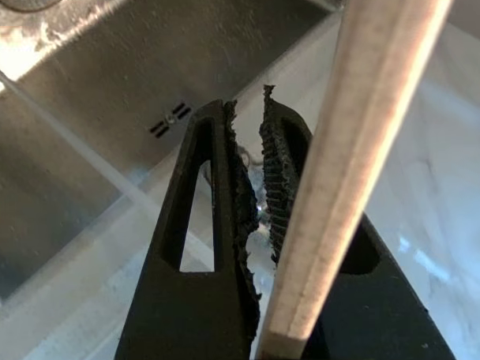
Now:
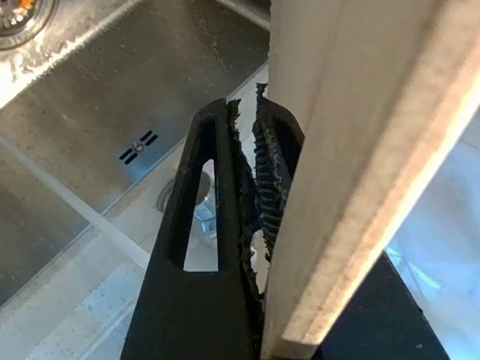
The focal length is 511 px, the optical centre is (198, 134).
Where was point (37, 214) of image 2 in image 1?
[62, 187]
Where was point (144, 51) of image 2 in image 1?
[177, 19]
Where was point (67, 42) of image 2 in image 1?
[95, 7]
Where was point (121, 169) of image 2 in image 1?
[151, 143]
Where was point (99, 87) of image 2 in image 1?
[129, 56]
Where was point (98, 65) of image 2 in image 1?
[127, 33]
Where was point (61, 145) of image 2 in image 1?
[88, 116]
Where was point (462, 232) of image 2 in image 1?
out of view
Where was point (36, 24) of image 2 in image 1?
out of view
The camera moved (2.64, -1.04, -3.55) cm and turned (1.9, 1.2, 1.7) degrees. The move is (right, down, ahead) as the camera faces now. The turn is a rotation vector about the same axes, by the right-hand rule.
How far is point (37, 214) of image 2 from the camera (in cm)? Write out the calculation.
Match in image 1: (62, 187)
Lens distortion: small
Corrected for the turn = (62, 187) rotated by (-1.9, -1.2, -1.7) degrees = (52, 209)
Shift in x = 52 − 37 = 15 px
Pixels from centre = 52 − 198 = -146 px
Depth = (focal length × move right − pixels from centre × move ahead) ÷ shift = (511 × 2.64 − (-146) × (-3.55)) ÷ 15 = (1349.04 − 518.3) ÷ 15 = 830.74 ÷ 15 = 55.4 cm
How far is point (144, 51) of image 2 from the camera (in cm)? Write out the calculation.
Match in image 1: (177, 19)
Lens distortion: small
Corrected for the turn = (177, 19) rotated by (-1.9, -1.2, -1.7) degrees = (163, 37)
Shift in x = 163 − 144 = 19 px
Pixels from centre = 163 − 198 = -35 px
Depth = (focal length × move right − pixels from centre × move ahead) ÷ shift = (511 × 2.64 − (-35) × (-3.55)) ÷ 19 = (1349.04 − 124.25) ÷ 19 = 1224.79 ÷ 19 = 64.5 cm
